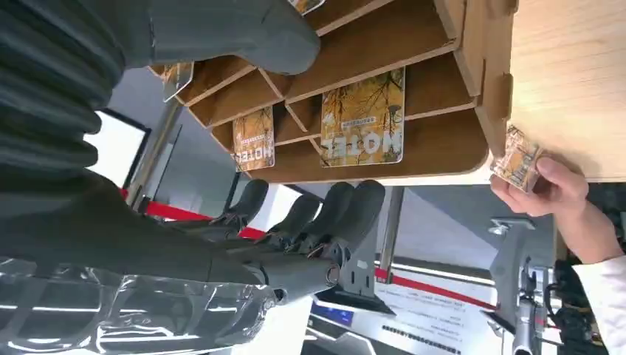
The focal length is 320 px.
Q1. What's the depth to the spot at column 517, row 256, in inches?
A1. 112.6 inches.

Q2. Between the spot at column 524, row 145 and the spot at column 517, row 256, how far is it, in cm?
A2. 305.9 centimeters.

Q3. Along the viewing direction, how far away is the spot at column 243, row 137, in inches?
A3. 9.9 inches.

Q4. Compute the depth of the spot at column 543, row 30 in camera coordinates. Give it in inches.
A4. 9.0 inches.

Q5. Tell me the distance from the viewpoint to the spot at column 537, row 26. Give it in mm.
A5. 226 millimeters.

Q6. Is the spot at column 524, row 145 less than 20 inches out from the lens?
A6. Yes.

